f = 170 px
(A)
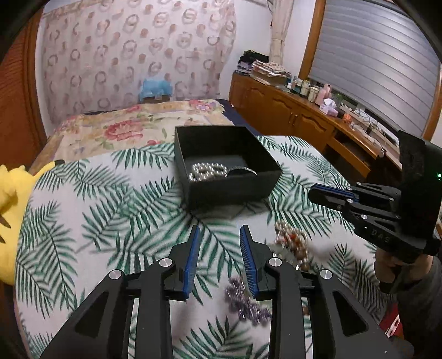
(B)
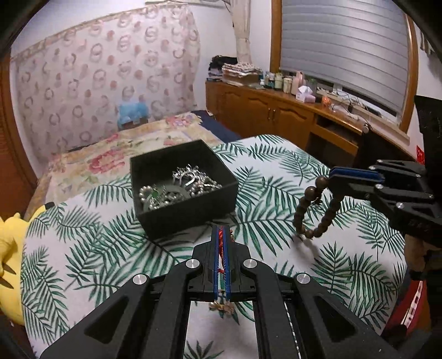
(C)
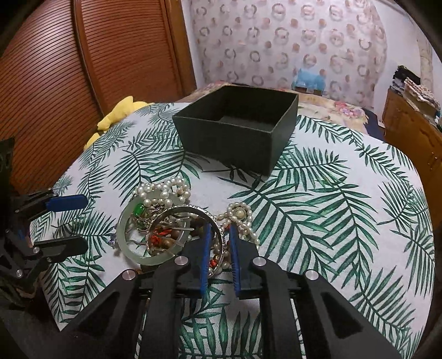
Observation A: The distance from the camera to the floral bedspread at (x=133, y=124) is 93.1 centimeters.
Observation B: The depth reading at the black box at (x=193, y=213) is 20.3 centimeters.
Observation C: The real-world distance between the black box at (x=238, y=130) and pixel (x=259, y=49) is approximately 201.4 centimeters.
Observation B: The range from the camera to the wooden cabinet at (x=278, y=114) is 125.7 centimeters.
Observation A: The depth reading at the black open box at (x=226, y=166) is 29.4 centimeters.
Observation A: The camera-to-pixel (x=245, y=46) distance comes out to 159.3 centimeters.
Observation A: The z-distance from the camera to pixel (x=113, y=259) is 15.1 centimeters.
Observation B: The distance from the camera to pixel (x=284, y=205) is 25.5 centimeters.
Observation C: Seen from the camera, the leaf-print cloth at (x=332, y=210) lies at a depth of 14.1 centimeters.
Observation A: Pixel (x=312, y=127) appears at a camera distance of 114.5 centimeters.
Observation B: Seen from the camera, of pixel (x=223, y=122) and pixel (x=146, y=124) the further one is pixel (x=223, y=122).
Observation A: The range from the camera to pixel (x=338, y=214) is 26.2 centimeters.
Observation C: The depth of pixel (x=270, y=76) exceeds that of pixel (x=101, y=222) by 146.3 centimeters.
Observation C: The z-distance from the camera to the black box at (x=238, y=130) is 15.5 centimeters.
